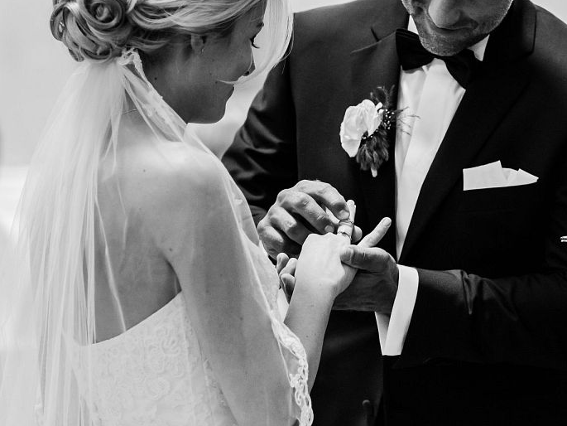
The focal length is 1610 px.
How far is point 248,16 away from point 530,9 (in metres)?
0.72

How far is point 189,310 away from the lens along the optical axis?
2.35 m

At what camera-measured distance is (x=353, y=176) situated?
114 inches

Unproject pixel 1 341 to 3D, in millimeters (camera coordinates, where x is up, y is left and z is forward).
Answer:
(-205, 451, 2601)

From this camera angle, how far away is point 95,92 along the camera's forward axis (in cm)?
244

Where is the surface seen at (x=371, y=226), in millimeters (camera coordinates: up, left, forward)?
(-25, -158, 2904)

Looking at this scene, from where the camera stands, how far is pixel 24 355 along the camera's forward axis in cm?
254

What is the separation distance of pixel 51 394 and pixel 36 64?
7315 mm

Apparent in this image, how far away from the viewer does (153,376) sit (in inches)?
93.4

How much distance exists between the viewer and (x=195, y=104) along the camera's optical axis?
97.6 inches

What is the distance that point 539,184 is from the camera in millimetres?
2839

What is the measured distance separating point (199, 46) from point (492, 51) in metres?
0.68

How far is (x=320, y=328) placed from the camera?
2565 mm

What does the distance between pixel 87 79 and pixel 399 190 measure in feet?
2.27

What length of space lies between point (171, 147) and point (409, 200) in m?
0.65

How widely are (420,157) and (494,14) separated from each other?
0.95 feet

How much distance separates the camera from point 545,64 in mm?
2897

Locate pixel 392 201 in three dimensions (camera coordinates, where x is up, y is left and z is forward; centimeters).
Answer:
(2, -20, 290)
